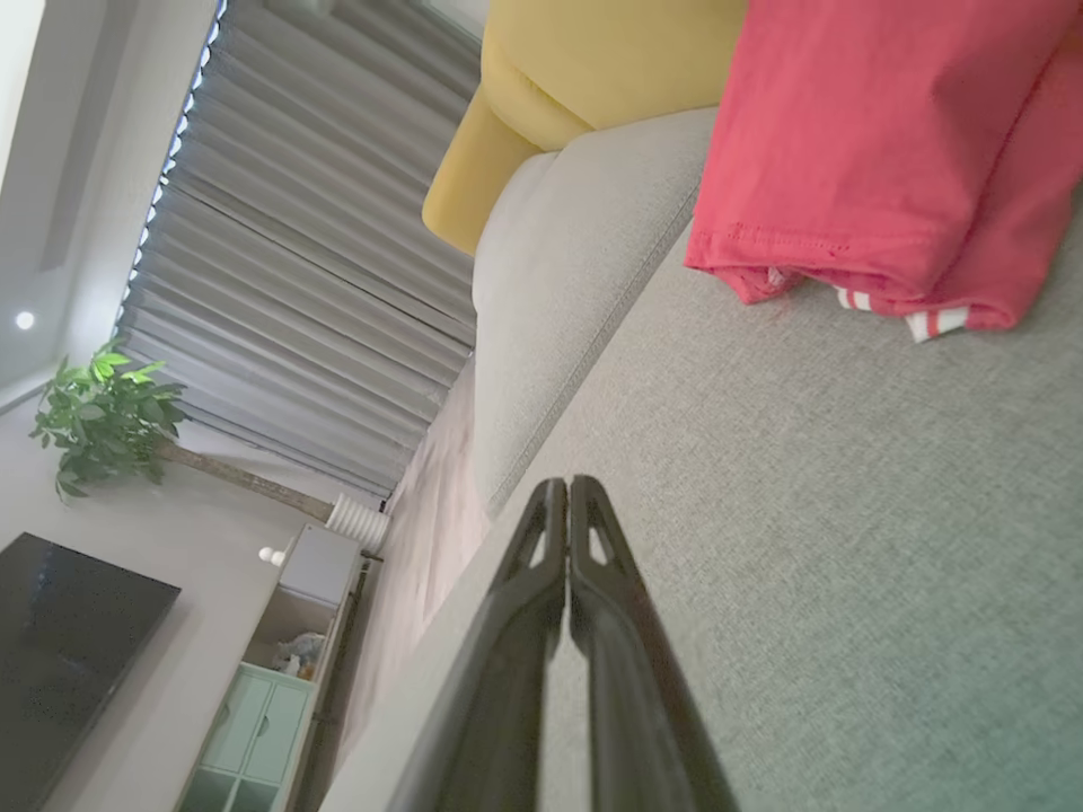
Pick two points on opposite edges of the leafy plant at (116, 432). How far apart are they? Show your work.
True size ≈ 65.3 cm
Edge pixels: (85, 364), (137, 477)
Size in the image = √((137 - 85)² + (477 - 364)²) = 124 px
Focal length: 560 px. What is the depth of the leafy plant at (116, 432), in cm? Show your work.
Depth = focal length × true size / size in the image = 560 × 65.3 / 124 = 294.9 cm
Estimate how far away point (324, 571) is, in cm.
283.7
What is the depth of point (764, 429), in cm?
20.7
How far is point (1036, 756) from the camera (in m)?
0.11
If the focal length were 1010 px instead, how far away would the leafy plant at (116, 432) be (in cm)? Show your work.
Depth = focal length × true size / size in the image = 1010 × 65.3 / 124 = 531.9 cm
